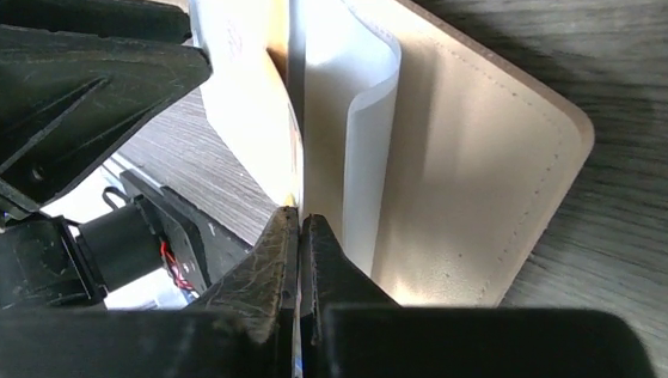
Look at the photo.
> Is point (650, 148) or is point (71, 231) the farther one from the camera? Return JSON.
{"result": "point (71, 231)"}
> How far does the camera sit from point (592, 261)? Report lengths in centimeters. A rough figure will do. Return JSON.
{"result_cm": 10}
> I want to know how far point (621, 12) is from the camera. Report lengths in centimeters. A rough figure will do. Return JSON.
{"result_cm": 8}
